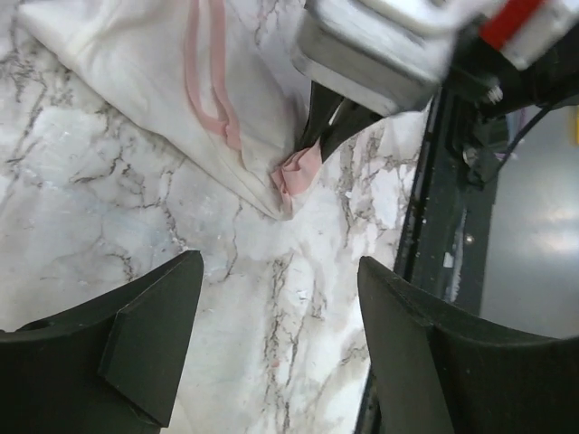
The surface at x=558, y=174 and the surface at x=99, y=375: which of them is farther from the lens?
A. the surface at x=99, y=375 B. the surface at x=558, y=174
B.

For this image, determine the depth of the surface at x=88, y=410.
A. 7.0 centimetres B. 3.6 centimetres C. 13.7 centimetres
A.

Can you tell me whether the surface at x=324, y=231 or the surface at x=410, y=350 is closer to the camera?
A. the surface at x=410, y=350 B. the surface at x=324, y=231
A.

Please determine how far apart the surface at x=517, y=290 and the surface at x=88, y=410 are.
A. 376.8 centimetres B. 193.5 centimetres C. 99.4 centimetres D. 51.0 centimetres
D.

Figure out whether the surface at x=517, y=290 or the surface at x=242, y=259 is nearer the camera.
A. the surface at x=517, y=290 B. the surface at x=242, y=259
B.

